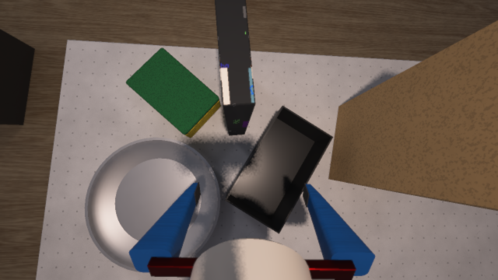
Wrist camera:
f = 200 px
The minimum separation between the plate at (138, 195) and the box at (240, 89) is 45 mm.
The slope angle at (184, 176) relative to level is 0 degrees.
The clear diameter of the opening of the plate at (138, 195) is 159 mm.
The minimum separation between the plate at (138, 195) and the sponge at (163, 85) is 10 mm.
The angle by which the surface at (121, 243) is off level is 25 degrees.
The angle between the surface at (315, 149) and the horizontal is 90 degrees.
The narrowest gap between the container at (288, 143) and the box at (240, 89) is 22 mm.
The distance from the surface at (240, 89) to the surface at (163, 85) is 156 mm.
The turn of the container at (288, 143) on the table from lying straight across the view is 58 degrees.
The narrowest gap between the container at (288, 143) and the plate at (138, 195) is 7 mm.
